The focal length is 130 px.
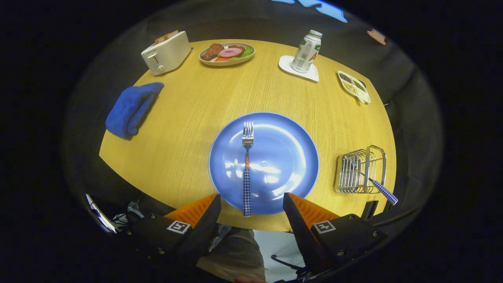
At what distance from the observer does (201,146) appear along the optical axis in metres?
0.25

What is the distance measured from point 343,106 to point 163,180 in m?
0.53

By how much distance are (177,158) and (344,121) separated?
0.43 meters

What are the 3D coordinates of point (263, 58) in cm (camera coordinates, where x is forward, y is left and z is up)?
(34.5, -2.8, 34.6)

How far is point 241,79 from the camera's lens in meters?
0.30

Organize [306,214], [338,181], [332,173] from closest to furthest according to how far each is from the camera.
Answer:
[306,214] → [338,181] → [332,173]

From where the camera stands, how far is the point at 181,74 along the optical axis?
30.2cm

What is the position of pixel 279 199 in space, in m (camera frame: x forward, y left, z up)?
(0.213, -0.045, -0.110)

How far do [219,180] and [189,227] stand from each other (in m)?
0.14

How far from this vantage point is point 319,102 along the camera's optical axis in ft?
0.98

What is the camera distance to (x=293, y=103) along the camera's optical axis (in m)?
0.29

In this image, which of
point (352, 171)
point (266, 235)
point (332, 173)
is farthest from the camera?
point (266, 235)

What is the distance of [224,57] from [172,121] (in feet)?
0.96

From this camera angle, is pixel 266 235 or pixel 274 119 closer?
pixel 274 119

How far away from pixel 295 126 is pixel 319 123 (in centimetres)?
8.6

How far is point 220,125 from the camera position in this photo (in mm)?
261

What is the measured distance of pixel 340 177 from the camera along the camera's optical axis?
22.3 centimetres

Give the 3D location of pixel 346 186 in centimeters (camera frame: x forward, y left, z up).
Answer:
(20.1, -18.7, -9.4)

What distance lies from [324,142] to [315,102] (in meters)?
0.13

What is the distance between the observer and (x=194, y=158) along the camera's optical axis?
0.24 m

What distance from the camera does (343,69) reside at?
0.38 meters

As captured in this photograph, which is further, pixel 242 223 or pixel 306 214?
pixel 242 223
